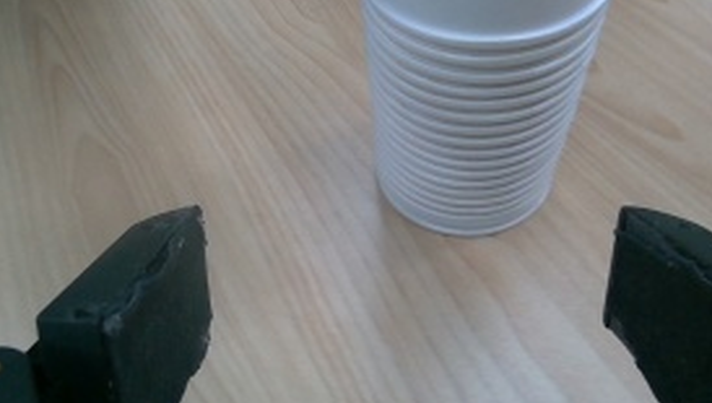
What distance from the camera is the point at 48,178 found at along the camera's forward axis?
0.840 ft

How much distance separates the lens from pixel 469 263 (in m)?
0.21

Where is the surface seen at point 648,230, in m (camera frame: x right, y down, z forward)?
(0.044, 0.004, 0.085)

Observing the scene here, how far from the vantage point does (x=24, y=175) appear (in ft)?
0.85

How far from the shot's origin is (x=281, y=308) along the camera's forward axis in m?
0.21

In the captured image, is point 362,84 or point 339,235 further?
point 362,84

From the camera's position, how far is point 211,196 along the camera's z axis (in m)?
0.24

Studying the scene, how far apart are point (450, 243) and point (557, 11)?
0.334ft

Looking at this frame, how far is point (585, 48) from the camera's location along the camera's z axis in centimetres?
15.8

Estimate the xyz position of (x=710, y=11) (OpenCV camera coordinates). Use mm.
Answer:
(177, -94, 278)

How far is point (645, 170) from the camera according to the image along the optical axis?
229 millimetres

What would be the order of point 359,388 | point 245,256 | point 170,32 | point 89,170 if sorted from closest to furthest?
point 359,388 < point 245,256 < point 89,170 < point 170,32

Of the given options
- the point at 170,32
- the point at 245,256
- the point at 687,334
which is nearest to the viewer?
the point at 687,334

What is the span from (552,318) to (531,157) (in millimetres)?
58

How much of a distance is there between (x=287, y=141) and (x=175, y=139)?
0.05 m

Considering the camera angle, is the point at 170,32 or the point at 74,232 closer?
the point at 74,232

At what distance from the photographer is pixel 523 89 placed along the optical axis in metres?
0.16

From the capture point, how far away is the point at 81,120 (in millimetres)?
275

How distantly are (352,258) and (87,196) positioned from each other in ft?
0.40

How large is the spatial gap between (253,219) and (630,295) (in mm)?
168

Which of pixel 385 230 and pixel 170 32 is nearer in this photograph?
pixel 385 230

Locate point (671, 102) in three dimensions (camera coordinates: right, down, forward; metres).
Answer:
(0.140, -0.044, 0.247)

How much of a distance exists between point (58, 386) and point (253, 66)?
0.24 metres
